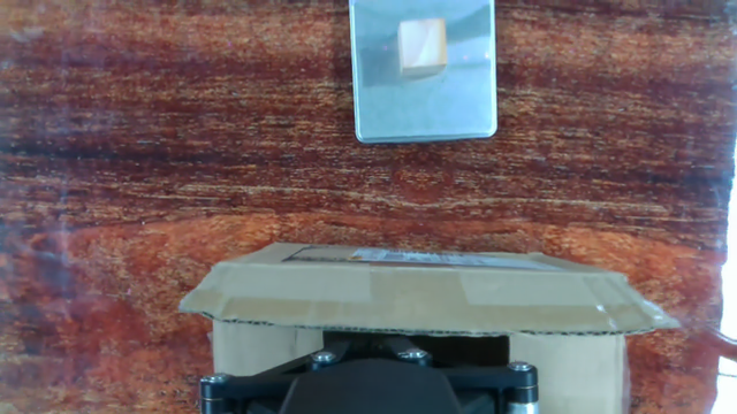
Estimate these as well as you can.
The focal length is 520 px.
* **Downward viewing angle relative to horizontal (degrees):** 86
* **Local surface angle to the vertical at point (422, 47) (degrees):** 88
